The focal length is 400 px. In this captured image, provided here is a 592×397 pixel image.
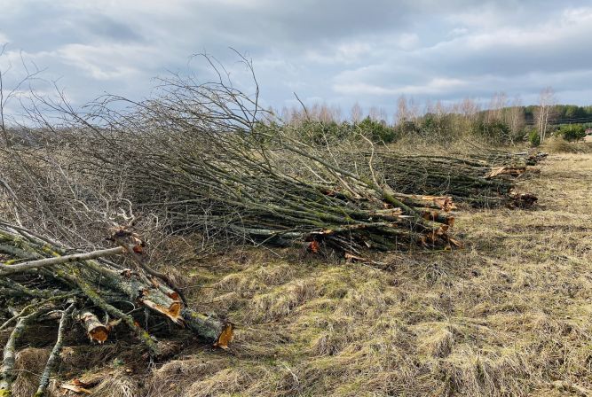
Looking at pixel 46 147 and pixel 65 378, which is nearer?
pixel 65 378

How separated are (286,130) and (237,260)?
2.19m

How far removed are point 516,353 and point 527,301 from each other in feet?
2.93

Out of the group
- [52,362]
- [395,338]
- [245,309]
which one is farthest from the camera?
[245,309]

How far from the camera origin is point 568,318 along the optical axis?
2.92m

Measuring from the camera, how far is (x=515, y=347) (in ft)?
8.45

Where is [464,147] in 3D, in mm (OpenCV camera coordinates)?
(4830, -1462, 11430)

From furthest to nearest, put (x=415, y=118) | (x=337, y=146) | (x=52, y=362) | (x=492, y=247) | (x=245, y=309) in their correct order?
(x=415, y=118) > (x=337, y=146) > (x=492, y=247) > (x=245, y=309) > (x=52, y=362)

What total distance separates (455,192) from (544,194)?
2.02m

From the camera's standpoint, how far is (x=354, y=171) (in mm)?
6387

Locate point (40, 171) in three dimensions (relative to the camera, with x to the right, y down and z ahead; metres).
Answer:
(-3.43, -0.36, 5.36)

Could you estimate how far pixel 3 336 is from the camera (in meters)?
2.72

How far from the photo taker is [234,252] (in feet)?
15.6

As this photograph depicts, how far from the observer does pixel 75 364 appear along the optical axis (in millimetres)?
2484

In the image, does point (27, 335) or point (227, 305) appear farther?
point (227, 305)

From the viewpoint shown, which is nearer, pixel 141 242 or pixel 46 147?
pixel 141 242

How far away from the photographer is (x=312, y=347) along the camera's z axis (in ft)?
8.99

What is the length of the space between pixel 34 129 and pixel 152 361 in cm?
508

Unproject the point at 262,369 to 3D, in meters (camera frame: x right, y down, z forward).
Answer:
(-0.21, 1.04, 2.44)

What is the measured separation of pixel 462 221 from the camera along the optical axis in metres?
6.00

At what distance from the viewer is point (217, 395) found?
2.22 meters

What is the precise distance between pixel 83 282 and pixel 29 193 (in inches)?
103

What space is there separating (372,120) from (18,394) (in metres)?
20.5
